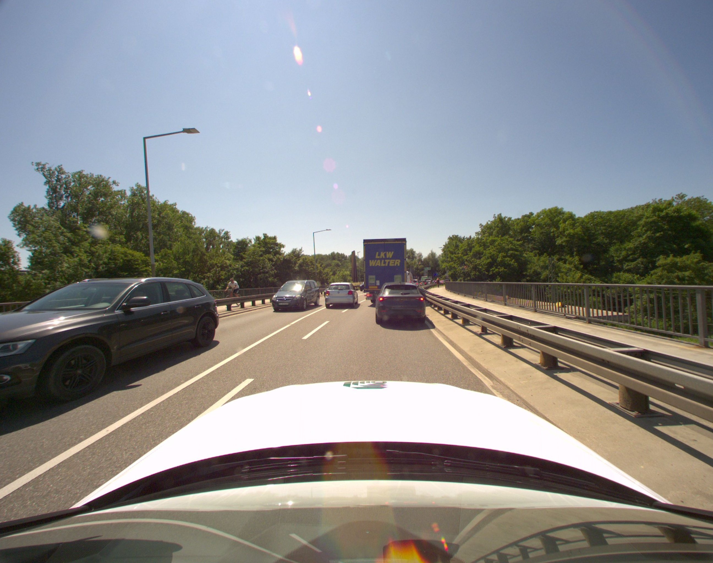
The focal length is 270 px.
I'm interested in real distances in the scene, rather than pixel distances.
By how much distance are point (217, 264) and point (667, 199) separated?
92.0 m

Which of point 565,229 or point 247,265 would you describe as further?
point 565,229

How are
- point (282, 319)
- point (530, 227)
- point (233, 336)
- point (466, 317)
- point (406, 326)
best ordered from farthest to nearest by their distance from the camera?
1. point (530, 227)
2. point (282, 319)
3. point (406, 326)
4. point (233, 336)
5. point (466, 317)

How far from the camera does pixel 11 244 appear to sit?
2881 cm

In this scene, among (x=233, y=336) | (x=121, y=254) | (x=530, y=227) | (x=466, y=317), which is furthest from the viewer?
(x=530, y=227)

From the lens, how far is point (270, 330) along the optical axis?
8.25 meters

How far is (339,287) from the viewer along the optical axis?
1501cm

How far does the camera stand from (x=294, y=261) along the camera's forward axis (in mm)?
38192

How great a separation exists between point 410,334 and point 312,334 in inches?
107

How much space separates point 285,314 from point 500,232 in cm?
6398

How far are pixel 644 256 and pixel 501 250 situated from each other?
81.8 feet

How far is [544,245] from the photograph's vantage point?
6820cm

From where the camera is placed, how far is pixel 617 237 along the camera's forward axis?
56484 millimetres

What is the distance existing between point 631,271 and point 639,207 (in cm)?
1747

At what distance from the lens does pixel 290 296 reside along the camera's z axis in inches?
552

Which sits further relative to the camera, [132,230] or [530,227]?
[530,227]

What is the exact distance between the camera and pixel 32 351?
3.35 metres

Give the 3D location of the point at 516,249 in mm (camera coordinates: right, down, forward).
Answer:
(29734, -5827, 51195)

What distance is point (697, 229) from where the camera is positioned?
49.6 meters

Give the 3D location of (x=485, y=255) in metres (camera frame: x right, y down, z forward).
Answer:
(22.31, -4.33, 48.00)

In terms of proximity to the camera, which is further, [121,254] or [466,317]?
[121,254]

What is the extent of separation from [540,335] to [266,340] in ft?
19.5

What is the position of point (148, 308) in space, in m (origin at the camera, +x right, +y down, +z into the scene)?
(-3.93, 0.51, 4.92)
